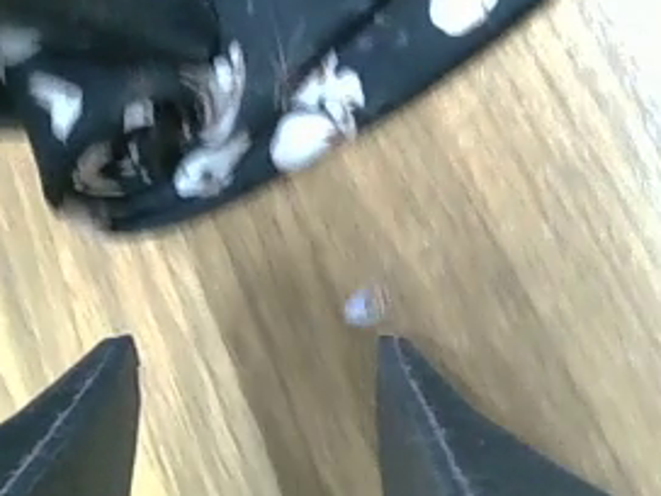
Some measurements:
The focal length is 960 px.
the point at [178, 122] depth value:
6.4 in.
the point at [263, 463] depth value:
6.5 in.
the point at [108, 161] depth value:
6.2 in.
